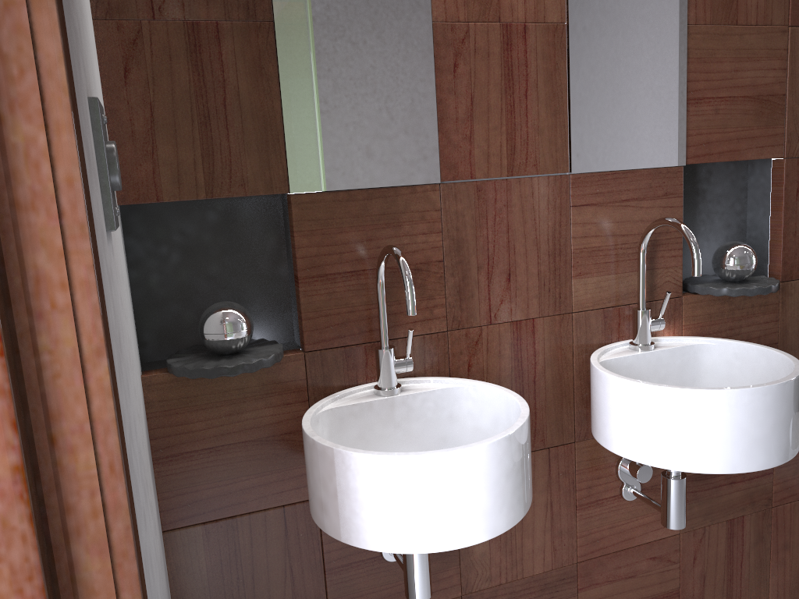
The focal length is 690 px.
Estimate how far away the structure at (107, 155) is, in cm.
90.2
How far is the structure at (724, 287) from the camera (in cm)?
175.4
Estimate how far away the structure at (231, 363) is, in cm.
135.0
